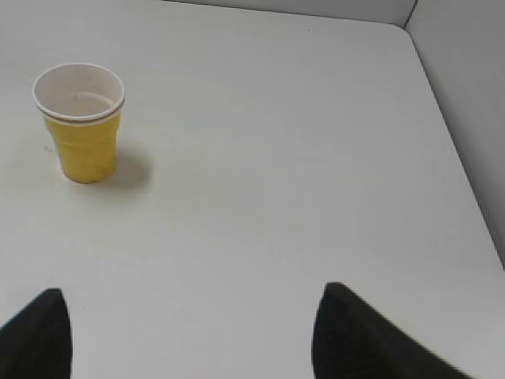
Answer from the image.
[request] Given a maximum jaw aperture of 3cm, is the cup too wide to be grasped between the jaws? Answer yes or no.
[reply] Yes.
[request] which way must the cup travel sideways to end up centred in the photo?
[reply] Right.
